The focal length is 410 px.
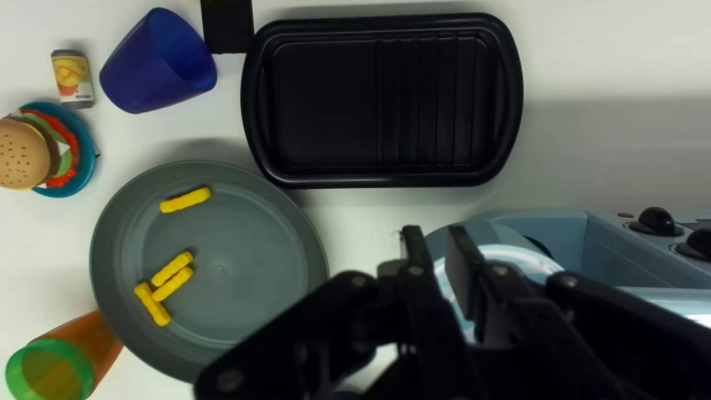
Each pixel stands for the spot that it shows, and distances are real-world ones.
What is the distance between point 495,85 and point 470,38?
0.048m

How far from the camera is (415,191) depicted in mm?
419

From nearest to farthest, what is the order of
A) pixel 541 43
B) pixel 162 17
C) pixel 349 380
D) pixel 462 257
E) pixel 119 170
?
1. pixel 462 257
2. pixel 162 17
3. pixel 541 43
4. pixel 119 170
5. pixel 349 380

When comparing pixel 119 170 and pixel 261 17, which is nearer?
pixel 261 17

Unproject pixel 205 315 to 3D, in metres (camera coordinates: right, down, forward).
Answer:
(-0.174, 0.132, 0.470)

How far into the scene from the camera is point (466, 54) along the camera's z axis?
14.59 inches

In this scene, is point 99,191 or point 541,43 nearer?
point 541,43

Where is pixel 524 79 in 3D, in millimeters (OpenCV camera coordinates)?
(158, -115, 384)

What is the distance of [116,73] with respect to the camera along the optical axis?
350 mm

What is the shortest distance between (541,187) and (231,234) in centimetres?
32.7

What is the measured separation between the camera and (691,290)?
223 millimetres

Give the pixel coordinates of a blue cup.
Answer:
(149, 67)

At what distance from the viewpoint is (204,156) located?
1.388ft

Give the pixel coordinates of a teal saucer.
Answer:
[84,146]

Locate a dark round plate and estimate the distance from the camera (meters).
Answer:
[260,250], 0.445 meters

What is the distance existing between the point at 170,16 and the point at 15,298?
38.3cm

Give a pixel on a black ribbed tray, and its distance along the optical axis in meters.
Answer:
(327,100), 0.393 meters

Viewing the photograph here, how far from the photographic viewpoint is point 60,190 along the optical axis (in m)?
0.426

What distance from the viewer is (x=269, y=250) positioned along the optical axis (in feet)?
1.458

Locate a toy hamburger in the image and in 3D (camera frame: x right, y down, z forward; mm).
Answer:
(30, 153), at (-298, -43, 373)

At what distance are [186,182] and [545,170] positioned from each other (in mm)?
365

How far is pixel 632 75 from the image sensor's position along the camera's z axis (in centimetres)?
37.8
